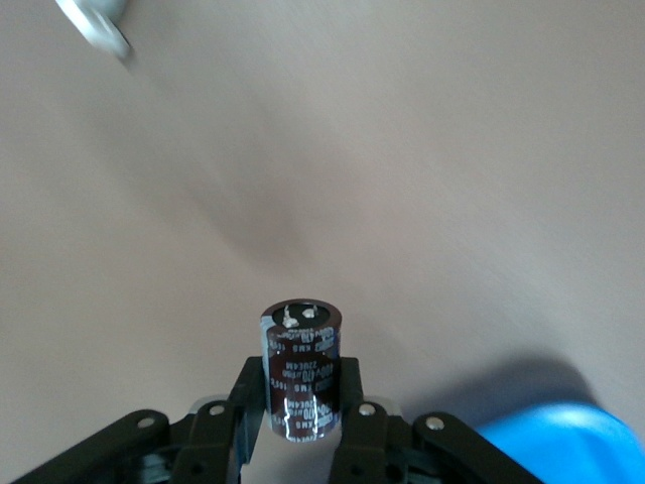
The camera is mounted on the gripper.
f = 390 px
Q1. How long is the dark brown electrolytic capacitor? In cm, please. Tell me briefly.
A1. Estimated 5.2 centimetres.

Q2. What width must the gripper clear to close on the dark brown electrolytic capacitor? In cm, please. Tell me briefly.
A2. Maybe 2.8 centimetres.

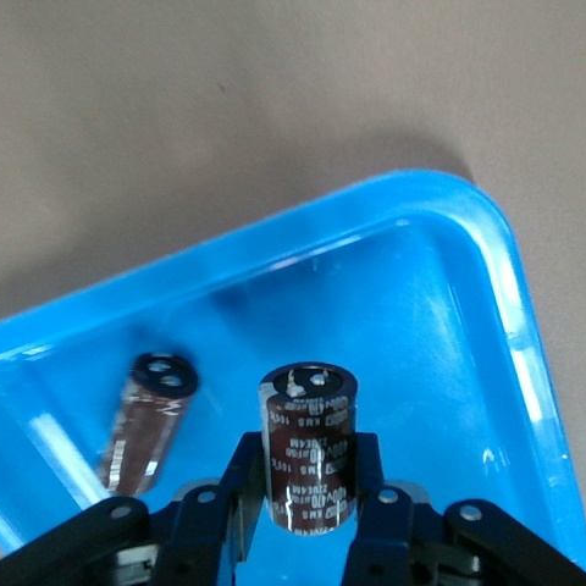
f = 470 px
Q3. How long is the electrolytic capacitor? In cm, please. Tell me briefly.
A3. Estimated 5.3 centimetres.

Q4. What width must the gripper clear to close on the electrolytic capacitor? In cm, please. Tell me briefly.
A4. Maybe 2.7 centimetres.

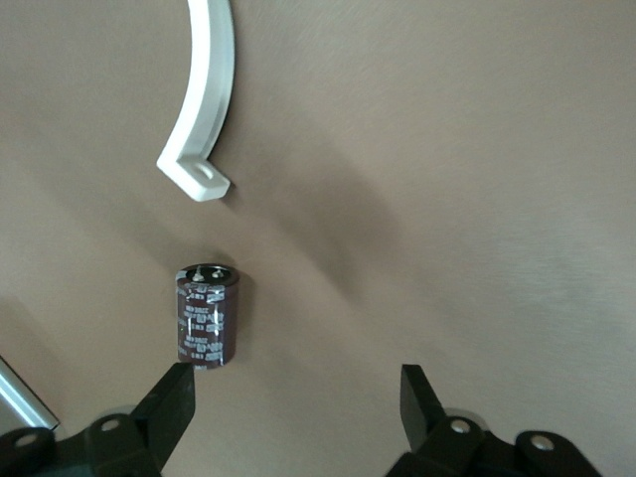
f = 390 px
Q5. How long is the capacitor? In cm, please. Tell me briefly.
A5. Estimated 5.3 centimetres.

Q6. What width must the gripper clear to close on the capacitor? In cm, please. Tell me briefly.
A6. Maybe 2.9 centimetres.

